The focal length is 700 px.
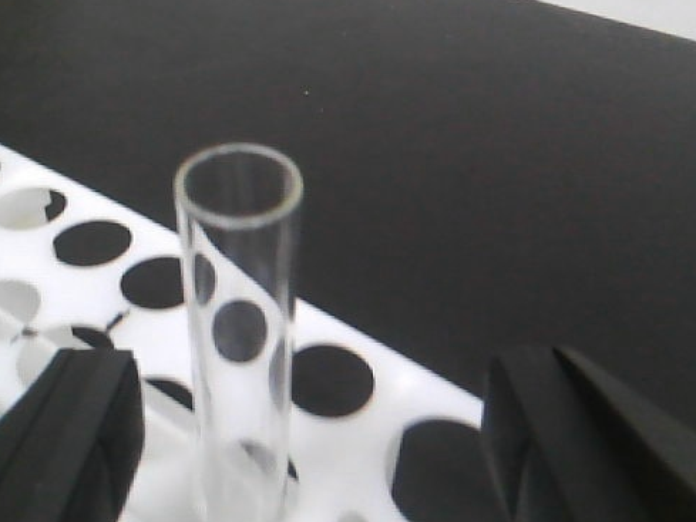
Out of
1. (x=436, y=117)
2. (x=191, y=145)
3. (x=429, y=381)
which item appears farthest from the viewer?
(x=436, y=117)

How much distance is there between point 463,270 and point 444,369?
0.07 metres

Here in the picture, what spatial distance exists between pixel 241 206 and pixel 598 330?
27.4 centimetres

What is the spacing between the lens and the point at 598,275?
0.38 meters

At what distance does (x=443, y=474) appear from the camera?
24.5cm

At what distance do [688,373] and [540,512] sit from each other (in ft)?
0.89

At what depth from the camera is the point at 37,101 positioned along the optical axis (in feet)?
1.50

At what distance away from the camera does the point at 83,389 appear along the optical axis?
0.325ft

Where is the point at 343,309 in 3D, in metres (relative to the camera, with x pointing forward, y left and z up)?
(0.338, 0.002, -0.023)

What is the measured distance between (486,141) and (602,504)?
406 mm

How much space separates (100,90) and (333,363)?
14.31 inches

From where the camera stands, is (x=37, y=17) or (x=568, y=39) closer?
(x=37, y=17)

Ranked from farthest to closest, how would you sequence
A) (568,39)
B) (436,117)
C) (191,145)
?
(568,39)
(436,117)
(191,145)

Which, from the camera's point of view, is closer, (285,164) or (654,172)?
(285,164)

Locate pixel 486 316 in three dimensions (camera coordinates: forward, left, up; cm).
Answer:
(34.4, -6.6, -2.6)

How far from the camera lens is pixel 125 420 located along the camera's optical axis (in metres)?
0.10

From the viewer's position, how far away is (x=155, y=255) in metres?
0.22

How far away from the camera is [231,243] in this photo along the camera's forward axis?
93mm

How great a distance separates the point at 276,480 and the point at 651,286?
0.946 feet

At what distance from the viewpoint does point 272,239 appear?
9.4cm

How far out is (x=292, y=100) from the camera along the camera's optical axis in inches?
19.21

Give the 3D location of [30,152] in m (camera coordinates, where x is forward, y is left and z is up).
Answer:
(0.412, 0.190, 0.065)
